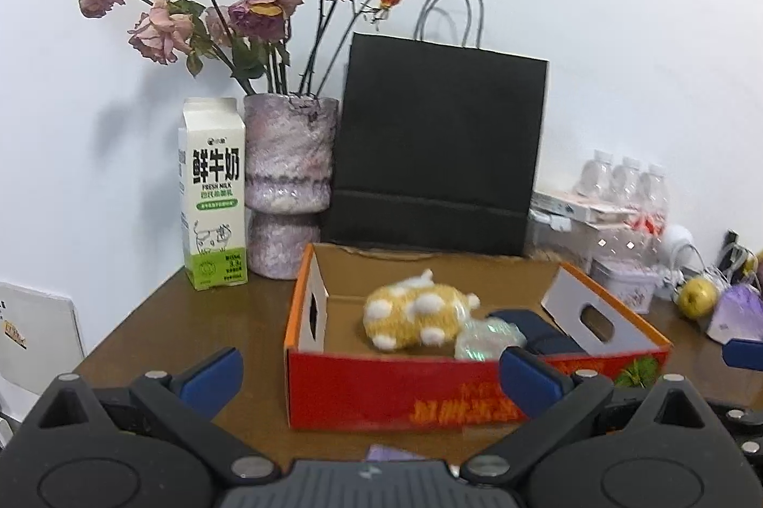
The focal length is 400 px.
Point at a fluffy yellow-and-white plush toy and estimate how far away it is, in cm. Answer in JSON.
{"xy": [414, 311], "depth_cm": 35.4}
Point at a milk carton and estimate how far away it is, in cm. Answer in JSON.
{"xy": [213, 134], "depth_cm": 42.8}
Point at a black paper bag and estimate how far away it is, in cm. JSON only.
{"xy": [437, 139], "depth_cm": 47.9}
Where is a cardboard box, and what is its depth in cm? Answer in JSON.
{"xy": [341, 384], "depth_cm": 25.5}
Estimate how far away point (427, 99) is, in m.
0.47
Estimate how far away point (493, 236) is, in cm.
50.8
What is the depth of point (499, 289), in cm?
49.4
